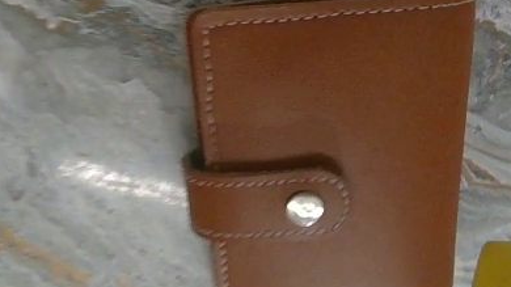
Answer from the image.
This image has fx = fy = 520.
> what's the side-to-side gap from the fingers to the card holder at (332,161)
Tell me briefly.
Estimate: 2.9 centimetres to the right.
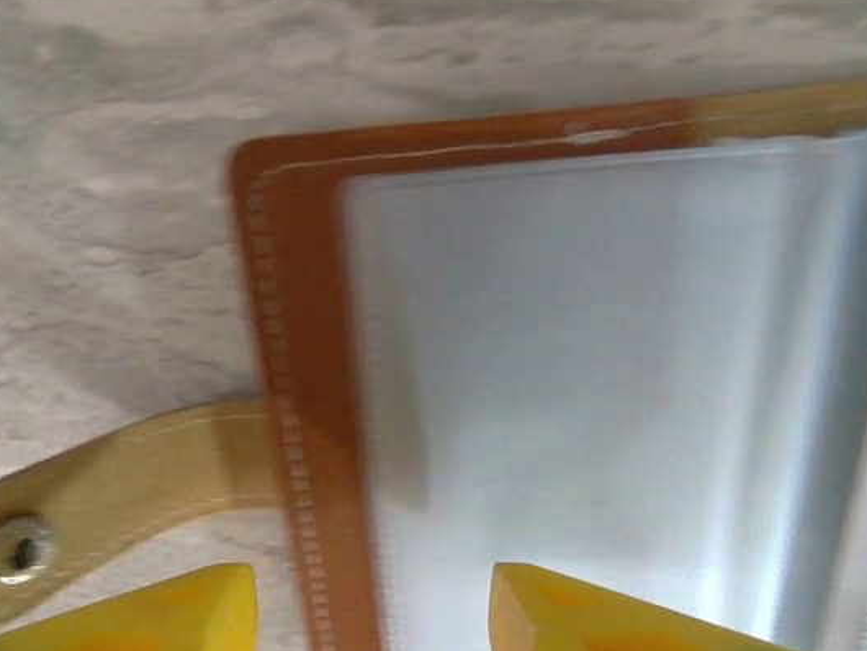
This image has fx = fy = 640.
> what's the side-to-side gap from the fingers to the tan strap at (112,504)
Tell me briefly.
Estimate: 4.8 centimetres to the left.
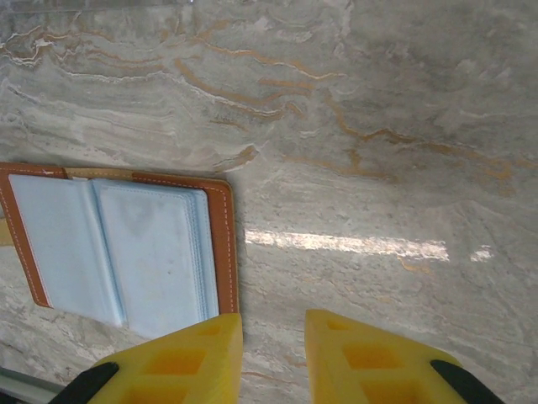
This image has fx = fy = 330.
> what's the side-to-side gap from the fingers to the open card holder at (126,252)
Tell me briefly.
Estimate: 8.0 centimetres to the left.
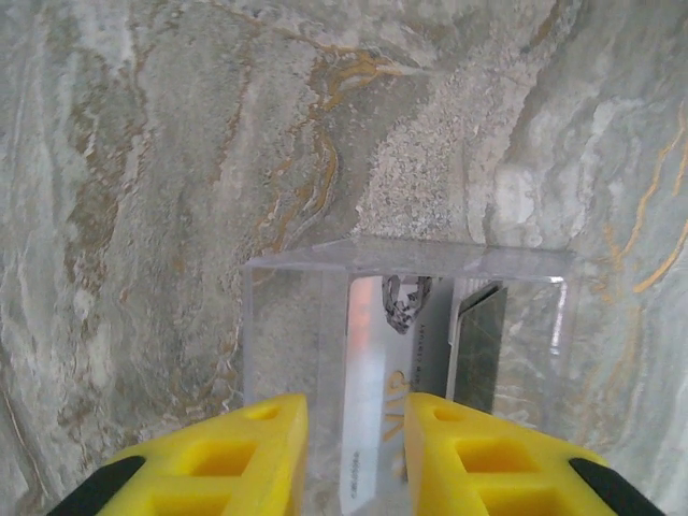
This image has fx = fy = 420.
> what's the side-to-side gap from the fingers to the upright pale credit card at (376,376)
Tell me briefly.
Estimate: 0.8 centimetres to the right.
